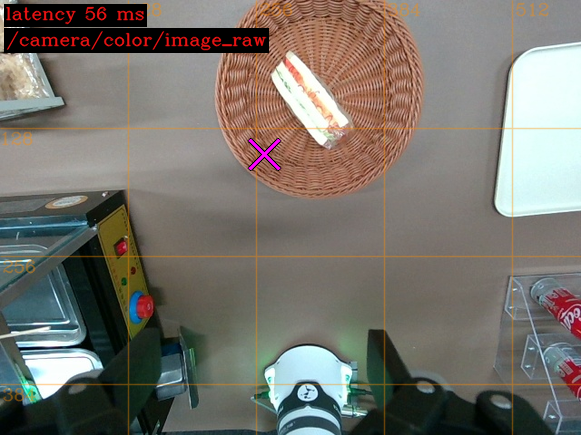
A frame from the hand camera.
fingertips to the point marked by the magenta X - left by 1 inch; up by 4 inches; forward by 17 inches
